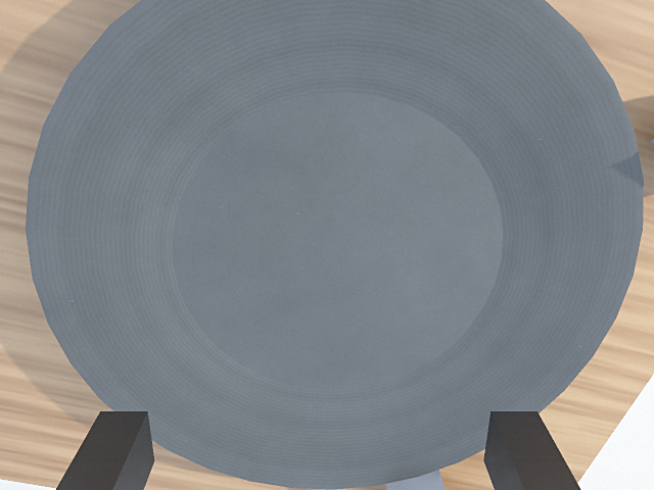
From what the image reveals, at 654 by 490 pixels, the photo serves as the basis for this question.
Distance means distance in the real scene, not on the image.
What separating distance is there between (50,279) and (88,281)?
0.015 m

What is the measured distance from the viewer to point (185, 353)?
269 mm

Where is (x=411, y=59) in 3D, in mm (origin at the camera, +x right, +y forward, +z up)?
(33, 213, 72)

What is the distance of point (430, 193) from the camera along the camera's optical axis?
0.243 metres

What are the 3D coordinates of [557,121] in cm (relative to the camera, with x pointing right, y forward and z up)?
(9.3, 22.2, 5.0)

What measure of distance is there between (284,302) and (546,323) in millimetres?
127

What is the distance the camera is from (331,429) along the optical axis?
0.292 metres

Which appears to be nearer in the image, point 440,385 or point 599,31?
point 599,31

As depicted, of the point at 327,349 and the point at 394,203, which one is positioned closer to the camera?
the point at 394,203

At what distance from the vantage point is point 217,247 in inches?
9.82

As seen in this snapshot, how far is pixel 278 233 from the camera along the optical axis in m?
0.248

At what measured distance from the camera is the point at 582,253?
249 mm

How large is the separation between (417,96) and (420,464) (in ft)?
0.636

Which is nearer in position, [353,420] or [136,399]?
[136,399]

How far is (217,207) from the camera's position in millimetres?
241

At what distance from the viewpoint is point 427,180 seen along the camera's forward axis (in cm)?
24.0
